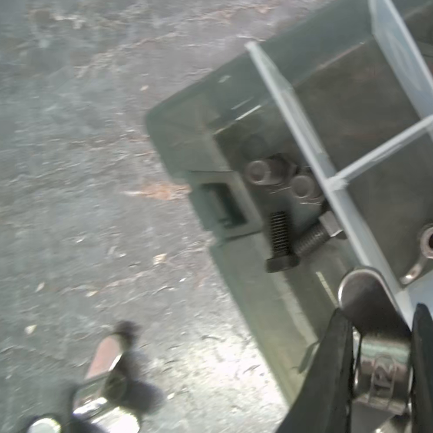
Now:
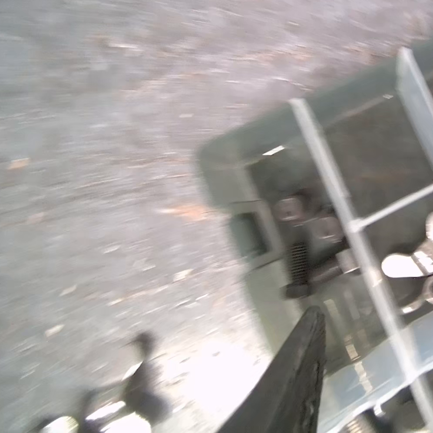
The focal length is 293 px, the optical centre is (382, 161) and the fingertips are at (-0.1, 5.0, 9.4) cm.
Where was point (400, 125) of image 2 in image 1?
[380, 75]
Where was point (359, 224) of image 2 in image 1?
[336, 180]
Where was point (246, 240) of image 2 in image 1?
[213, 212]
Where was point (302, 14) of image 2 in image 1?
out of view
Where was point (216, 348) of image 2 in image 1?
[203, 331]
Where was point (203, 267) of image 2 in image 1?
[180, 248]
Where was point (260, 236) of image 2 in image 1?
[234, 208]
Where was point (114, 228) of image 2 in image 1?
[81, 217]
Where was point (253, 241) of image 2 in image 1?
[223, 212]
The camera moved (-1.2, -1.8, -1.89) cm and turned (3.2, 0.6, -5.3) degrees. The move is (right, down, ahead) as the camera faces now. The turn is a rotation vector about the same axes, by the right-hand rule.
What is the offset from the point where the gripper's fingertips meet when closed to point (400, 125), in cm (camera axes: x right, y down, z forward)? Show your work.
In image 1: (380, 75)
Lens distortion: small, but non-square pixels can throw off triangulation
Depth ~ 21.3 cm
Right of the camera = (x - centre x) * depth / focal length = (400 - 382) * 21.3 / 293 = 1.3 cm
Down from the camera = (y - centre y) * depth / focal length = (125 - 161) * 21.3 / 293 = -2.6 cm
Offset = (right, down, depth) - fingertips = (1.3, -2.6, 21.3) - (-0.1, 5.0, 9.4) = (1.4, -7.6, 11.9) cm
Between the fingers? no
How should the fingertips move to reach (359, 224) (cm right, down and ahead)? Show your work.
In image 1: (336, 180)
Lens distortion: small
Corrected for the turn = (336, 180) rotated by (-3.2, -0.6, 5.3) degrees = (330, 192)
Disparity in y = 192 - 224 = -32 px
Pixels from centre = 192 - 161 = 31 px
Depth = (focal length * move down - pixels from centre * move ahead) / disparity = (293 * (-1.8) - 31 * (-1.89)) / (-32) = (-527.4 - (-58.59)) / (-32) = -468.81 / (-32) = 14.7 cm
Right of the camera ~ -1.1 cm
Down from the camera ~ 2.9 cm
Offset = (right, down, depth) - fingertips = (-1.1, 2.9, 14.7) - (-0.1, 5.0, 9.4) = (-1.0, -2.1, 5.3) cm
Between the fingers? no
